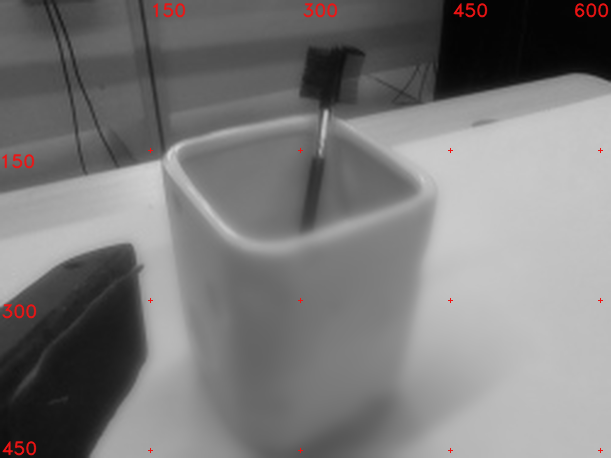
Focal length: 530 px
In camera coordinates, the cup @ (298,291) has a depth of 16 cm.
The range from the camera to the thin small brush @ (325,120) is 22 cm.
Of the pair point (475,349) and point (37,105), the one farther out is point (37,105).
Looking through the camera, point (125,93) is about 140 cm away.
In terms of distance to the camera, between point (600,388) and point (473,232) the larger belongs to point (473,232).
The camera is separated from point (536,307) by 29 cm.
